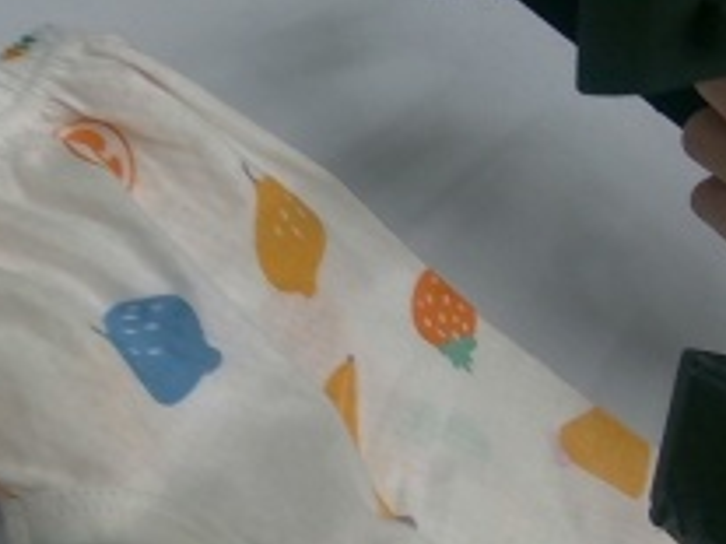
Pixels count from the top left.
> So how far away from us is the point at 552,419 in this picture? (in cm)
24.3 centimetres
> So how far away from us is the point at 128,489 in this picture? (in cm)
14.6 centimetres
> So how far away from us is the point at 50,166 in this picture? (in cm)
17.3 centimetres
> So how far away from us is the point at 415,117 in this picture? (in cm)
31.1 centimetres
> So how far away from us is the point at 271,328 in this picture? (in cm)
20.3 centimetres
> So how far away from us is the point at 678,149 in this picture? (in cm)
40.3 centimetres
